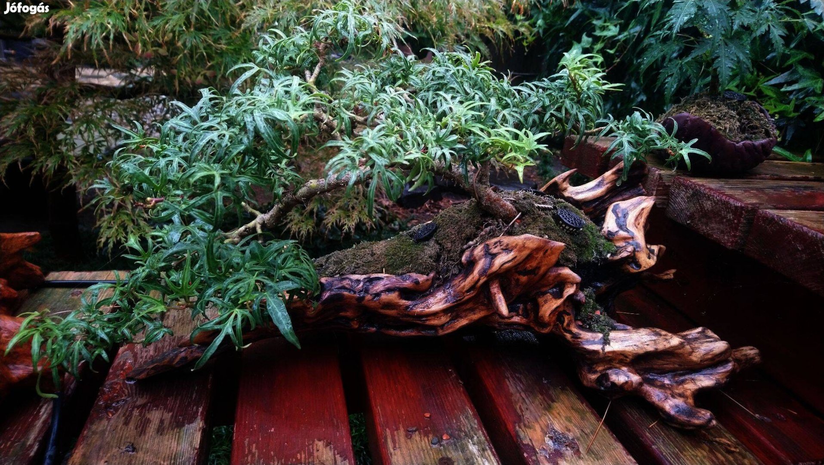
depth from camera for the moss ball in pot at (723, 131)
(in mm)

Approximately 806 millimeters.

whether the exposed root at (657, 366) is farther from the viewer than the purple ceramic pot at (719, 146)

No.

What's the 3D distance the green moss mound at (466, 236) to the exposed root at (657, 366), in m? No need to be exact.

Approximately 0.25 meters.

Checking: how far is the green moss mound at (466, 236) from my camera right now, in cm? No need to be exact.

Approximately 72 centimeters.

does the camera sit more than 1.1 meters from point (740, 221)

No.

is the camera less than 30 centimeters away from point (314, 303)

No.

